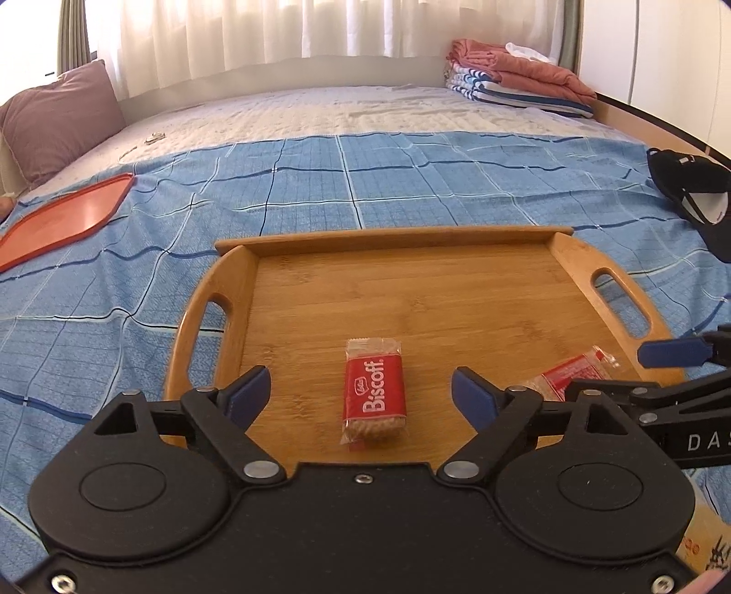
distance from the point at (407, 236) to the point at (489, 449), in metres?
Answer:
0.264 m
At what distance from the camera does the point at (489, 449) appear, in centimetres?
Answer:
6.6 cm
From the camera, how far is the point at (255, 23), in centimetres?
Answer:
105.8 cm
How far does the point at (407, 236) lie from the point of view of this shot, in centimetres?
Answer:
31.5 cm
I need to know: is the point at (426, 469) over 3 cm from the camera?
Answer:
yes
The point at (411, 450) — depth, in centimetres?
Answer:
17.5 cm
